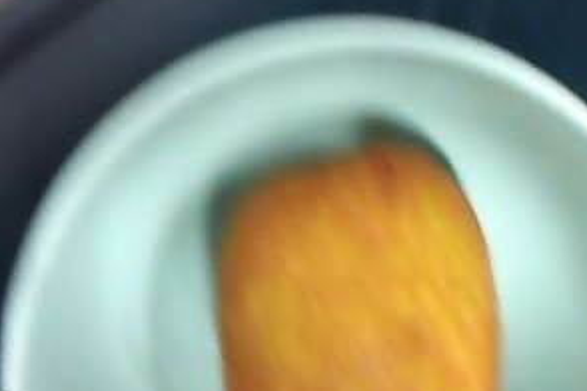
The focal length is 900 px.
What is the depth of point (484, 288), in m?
0.180
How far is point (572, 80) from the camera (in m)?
0.212
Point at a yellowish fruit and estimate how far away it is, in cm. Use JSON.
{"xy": [354, 330], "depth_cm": 17.0}
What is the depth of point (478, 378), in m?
0.177
